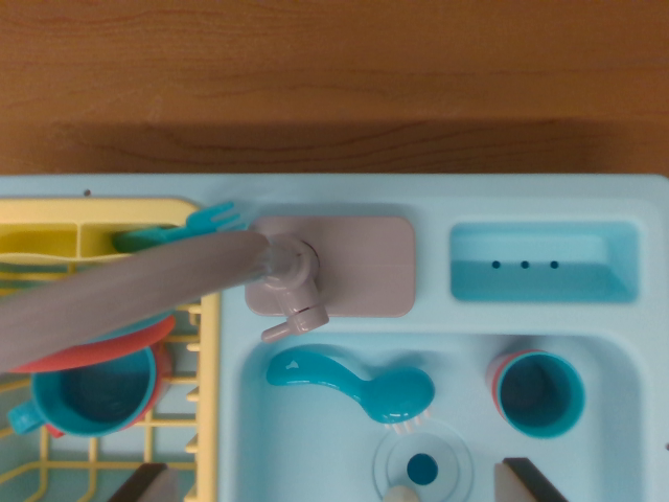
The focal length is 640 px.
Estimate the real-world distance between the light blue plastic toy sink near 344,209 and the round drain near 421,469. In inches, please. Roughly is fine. They're about 6 in apart.
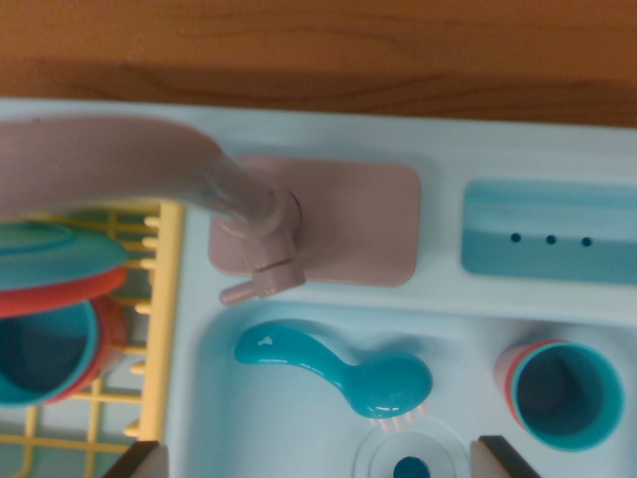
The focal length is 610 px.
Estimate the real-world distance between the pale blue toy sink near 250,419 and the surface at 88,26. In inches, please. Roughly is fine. They're about 10 in apart.
